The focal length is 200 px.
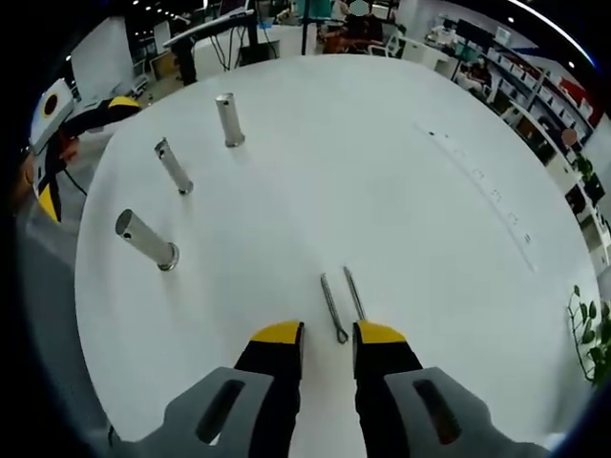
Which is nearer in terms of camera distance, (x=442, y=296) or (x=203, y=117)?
(x=442, y=296)

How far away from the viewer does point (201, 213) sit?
0.539 feet

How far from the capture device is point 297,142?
0.213 meters

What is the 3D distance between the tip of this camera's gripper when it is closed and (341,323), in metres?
0.013

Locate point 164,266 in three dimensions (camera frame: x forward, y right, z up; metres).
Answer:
(0.137, -0.133, -0.029)

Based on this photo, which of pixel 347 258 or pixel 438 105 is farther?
pixel 438 105

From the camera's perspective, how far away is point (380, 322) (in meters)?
0.131

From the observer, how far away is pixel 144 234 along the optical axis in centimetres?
10.4

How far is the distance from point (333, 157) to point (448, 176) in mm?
146

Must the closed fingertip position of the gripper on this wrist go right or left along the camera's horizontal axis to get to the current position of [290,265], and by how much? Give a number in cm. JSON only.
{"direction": "left", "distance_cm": 2.4}

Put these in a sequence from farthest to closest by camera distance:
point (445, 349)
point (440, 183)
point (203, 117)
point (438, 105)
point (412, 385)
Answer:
point (438, 105) → point (203, 117) → point (440, 183) → point (445, 349) → point (412, 385)

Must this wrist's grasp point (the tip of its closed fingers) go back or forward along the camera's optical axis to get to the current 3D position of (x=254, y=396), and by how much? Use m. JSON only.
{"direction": "back", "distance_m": 0.078}

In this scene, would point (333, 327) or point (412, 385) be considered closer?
point (412, 385)

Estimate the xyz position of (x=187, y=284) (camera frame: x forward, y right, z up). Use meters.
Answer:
(0.134, -0.105, -0.042)

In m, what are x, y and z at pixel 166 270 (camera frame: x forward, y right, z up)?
(0.137, -0.131, -0.032)

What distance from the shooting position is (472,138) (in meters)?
0.273

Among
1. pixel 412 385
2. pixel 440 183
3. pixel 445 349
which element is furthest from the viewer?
pixel 440 183

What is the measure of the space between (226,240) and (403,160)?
0.204m

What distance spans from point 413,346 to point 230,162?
0.796 feet

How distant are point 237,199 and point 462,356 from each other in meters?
0.245

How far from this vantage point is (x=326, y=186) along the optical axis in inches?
7.25

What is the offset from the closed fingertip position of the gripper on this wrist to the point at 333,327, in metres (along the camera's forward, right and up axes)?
(0.003, 0.006, -0.003)

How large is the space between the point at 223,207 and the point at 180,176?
5.8 centimetres

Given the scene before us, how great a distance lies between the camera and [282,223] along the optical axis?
0.163 metres

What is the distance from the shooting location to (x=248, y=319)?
0.417 ft

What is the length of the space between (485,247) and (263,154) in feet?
0.868

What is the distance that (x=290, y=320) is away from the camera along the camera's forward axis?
5.09 inches
